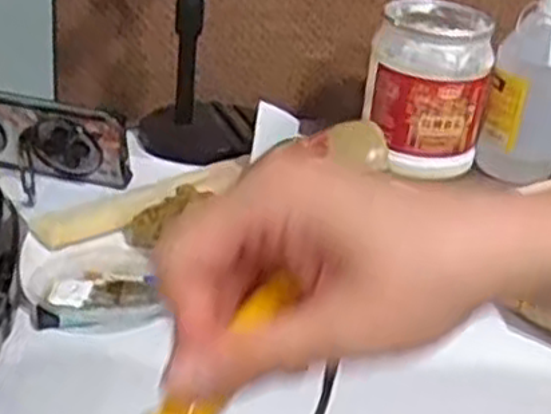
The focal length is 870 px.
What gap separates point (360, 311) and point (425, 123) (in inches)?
21.05

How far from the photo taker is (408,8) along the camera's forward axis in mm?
822

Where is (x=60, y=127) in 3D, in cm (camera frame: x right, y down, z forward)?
(-17.2, -6.3, 71.1)

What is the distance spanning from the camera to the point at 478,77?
2.526 feet

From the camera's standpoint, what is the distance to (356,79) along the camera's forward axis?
92.6cm

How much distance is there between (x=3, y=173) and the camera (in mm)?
757

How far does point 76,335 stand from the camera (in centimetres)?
54.9

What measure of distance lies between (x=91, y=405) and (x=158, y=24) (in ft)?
1.632

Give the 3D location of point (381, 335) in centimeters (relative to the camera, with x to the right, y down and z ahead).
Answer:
(3.3, 3.9, 26.4)

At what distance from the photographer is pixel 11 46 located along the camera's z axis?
2.638 ft

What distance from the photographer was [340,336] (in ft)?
0.869

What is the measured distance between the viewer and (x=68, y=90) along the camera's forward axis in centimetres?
90.0

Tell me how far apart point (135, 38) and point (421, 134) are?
31.8cm

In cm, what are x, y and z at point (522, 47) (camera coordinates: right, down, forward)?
(22.2, -14.3, 77.5)

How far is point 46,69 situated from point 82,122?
13.1 centimetres

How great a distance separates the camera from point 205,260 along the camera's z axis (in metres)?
0.280

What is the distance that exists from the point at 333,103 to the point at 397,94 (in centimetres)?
19.3
